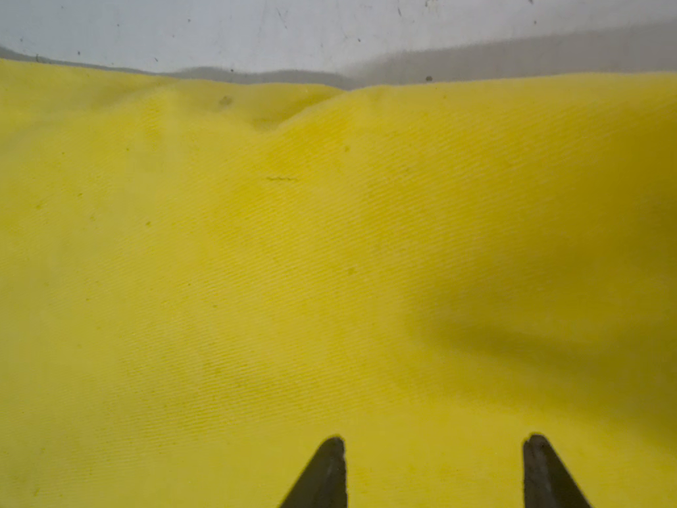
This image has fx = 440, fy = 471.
[INFO] real distance the flat trousers at (435, 258) to point (106, 437): 0.16 metres
[INFO] distance camera to the flat trousers at (435, 258): 0.12 metres
[INFO] closer to camera (point (558, 27) vs point (28, 345)): point (558, 27)
[INFO] distant one of point (122, 60), point (272, 120): point (122, 60)
[INFO] point (624, 249) range from camera: 0.09 metres
[INFO] more remote of point (560, 497) and point (106, 437): point (106, 437)
